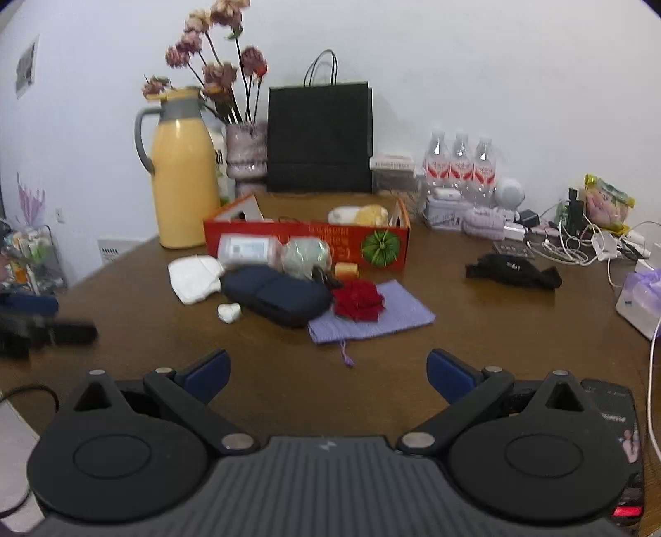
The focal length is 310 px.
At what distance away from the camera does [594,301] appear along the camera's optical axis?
360mm

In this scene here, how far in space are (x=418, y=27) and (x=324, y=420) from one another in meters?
0.84

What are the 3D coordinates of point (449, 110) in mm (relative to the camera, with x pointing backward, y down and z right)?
(-643, -413, 293)

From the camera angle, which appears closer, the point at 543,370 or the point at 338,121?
the point at 543,370

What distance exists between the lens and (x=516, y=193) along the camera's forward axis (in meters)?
0.63

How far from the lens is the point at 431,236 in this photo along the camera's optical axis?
60.0 centimetres

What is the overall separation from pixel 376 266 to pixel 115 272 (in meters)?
0.45

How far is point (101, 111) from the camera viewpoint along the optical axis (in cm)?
83.6

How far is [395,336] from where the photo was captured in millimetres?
312

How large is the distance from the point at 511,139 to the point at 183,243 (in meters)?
0.80

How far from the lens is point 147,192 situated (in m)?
0.95

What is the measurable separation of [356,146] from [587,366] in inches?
23.60

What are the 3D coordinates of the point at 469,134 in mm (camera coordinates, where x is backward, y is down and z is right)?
(-656, -359, 346)

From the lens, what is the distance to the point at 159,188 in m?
0.49

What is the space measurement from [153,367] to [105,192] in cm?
115.1

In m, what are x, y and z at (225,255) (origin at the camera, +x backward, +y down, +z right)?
(-0.409, -0.031, -0.147)

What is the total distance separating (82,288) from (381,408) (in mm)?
507

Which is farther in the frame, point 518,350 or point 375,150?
point 375,150

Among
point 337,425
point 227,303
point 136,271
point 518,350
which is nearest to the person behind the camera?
point 337,425

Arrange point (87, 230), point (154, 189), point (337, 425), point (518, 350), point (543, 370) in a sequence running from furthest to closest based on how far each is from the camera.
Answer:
1. point (87, 230)
2. point (154, 189)
3. point (518, 350)
4. point (543, 370)
5. point (337, 425)

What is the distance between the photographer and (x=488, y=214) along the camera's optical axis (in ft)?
1.96

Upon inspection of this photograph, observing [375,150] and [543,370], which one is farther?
[375,150]

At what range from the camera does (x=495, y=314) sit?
0.34 meters
